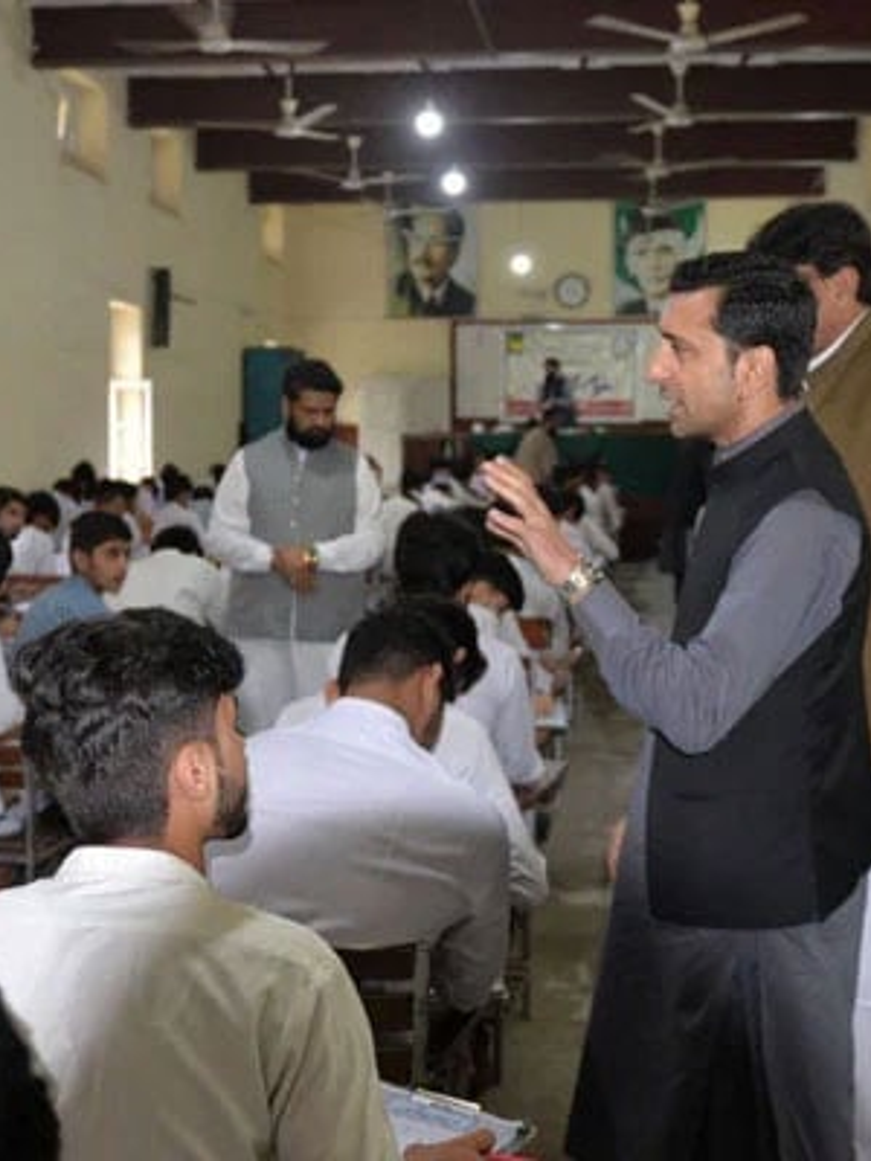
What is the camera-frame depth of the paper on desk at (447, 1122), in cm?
191.8
